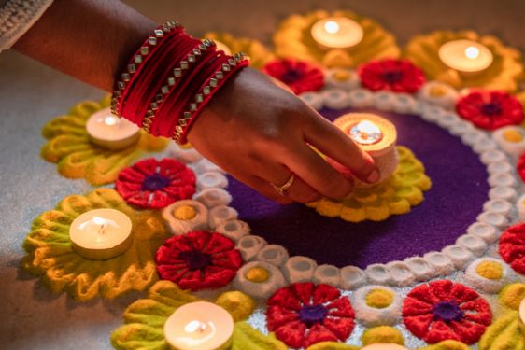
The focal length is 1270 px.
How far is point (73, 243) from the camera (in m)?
0.737
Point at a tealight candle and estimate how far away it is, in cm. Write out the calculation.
Location: (373, 140)
Endpoints: (352, 113), (394, 171)
Apparent span = √((394 - 352)² + (171 - 113)²) = 72 px
Physical span ≈ 4.4 cm
Depth = focal length × physical span / apparent span = 1270 × 4.4 / 72 = 77.6 cm
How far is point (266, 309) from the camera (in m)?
0.718
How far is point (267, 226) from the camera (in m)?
0.768
